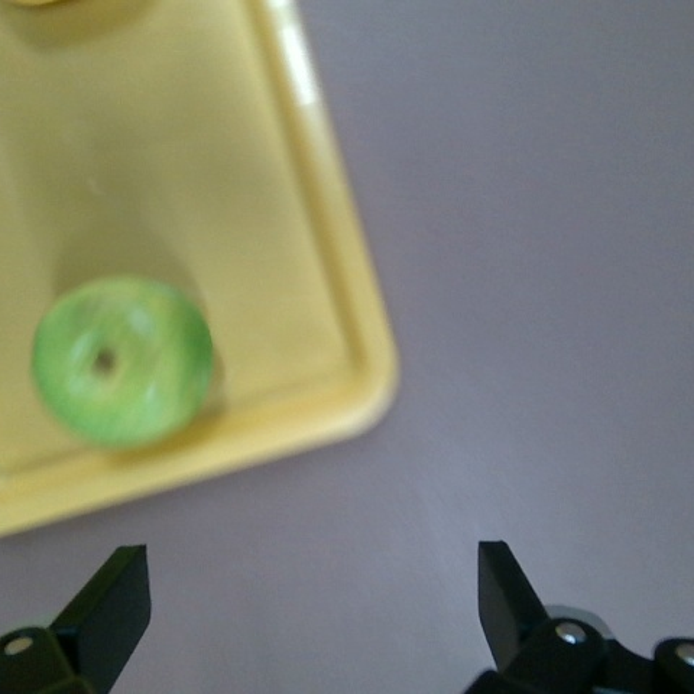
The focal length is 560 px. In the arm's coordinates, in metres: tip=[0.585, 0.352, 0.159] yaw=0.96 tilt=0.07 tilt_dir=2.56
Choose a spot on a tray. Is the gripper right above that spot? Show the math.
Tray: pixel (75, 140)
Going straight down, the gripper lands at: (329, 442)
Offset right in the image ≈ -0.138 m
Offset up in the image ≈ 0.171 m
Image right, in the arm's axes = (cos(yaw), sin(yaw)) = (cos(0.96), sin(0.96)) = (0.574, 0.819)
Image up, in the arm's axes = (-sin(yaw), cos(yaw)) = (-0.819, 0.574)
Move = offset right × image right + offset up × image up = -0.138 × (0.574, 0.819) + 0.171 × (-0.819, 0.574) = (-0.219, -0.015) m
Target = tip + move = (0.585, 0.352) + (-0.219, -0.015) = (0.366, 0.337) m
Length of the move = √((-0.219)² + (-0.015)²) = 0.220 m
Lined up (within 0.02 m)? 0.220 ≥ 0.02, so no
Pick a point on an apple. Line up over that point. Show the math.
Apple: pixel (120, 346)
Going straight down, the gripper lands at: (329, 442)
Offset right in the image ≈ -0.087 m
Offset up in the image ≈ 0.059 m
Image right, in the arm's axes = (cos(yaw), sin(yaw)) = (cos(0.96), sin(0.96)) = (0.574, 0.819)
Image up, in the arm's axes = (-sin(yaw), cos(yaw)) = (-0.819, 0.574)
Move = offset right × image right + offset up × image up = -0.087 × (0.574, 0.819) + 0.059 × (-0.819, 0.574) = (-0.098, -0.037) m
Target = tip + move = (0.585, 0.352) + (-0.098, -0.037) = (0.487, 0.315) m
Length of the move = √((-0.098)² + (-0.037)²) = 0.105 m
Already lined up (within 0.02 m)? 0.105 ≥ 0.02, so no
